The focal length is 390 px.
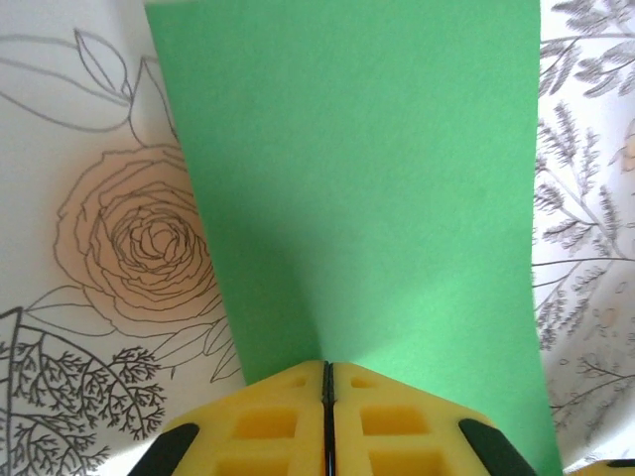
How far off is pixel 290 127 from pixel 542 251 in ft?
0.335

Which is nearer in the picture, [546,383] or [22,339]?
[22,339]

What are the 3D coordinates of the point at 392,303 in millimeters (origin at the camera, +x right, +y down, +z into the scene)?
(18, 17, 100)

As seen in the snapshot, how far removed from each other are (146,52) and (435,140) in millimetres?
65

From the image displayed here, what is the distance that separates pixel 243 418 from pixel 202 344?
0.026 metres

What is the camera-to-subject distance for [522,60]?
0.329 feet

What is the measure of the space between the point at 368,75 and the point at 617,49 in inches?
3.94

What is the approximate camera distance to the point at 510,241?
115 millimetres

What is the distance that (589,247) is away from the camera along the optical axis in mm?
143

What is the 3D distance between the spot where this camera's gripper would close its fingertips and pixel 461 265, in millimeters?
48

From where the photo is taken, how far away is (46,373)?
7.7cm

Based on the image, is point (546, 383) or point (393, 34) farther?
point (546, 383)

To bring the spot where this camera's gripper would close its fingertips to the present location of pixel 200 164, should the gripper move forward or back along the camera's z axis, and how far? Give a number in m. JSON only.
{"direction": "back", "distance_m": 0.018}

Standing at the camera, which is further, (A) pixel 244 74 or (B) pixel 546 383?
(B) pixel 546 383

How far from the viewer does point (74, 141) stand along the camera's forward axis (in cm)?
7.1

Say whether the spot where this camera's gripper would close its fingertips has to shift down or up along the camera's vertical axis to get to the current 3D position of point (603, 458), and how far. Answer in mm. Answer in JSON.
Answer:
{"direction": "down", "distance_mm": 71}

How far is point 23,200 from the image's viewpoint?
6.9cm

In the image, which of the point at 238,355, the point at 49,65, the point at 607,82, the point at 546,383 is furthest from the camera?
the point at 546,383

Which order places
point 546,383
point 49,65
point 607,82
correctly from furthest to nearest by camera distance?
point 546,383 → point 607,82 → point 49,65

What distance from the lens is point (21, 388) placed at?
0.076 m

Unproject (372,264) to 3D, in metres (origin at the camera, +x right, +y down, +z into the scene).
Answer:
(0.013, 0.006, 0.094)

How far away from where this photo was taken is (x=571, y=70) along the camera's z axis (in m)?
0.119

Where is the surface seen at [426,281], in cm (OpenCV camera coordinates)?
(2.8, 1.1, 10.3)

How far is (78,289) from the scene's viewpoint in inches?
3.00

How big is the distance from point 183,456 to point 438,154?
8.2 centimetres

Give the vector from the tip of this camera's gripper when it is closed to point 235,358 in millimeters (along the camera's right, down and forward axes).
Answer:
(-23, -5, 0)
